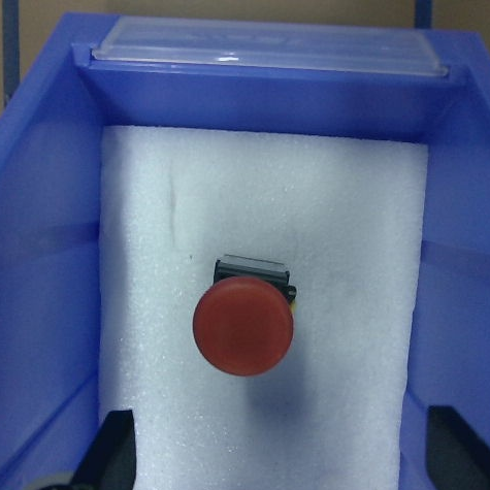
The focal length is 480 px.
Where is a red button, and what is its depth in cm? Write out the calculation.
Pixel: (242, 317)
Opposite edges: (193, 325), (292, 325)
Apparent span = 292 - 193 = 99 px
Real span ≈ 3.7 cm
Depth = focal length * real span / apparent span = 480 * 3.7 / 99 = 17.9 cm
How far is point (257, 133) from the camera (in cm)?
24.9
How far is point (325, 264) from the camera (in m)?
0.252
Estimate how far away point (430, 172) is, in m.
0.243
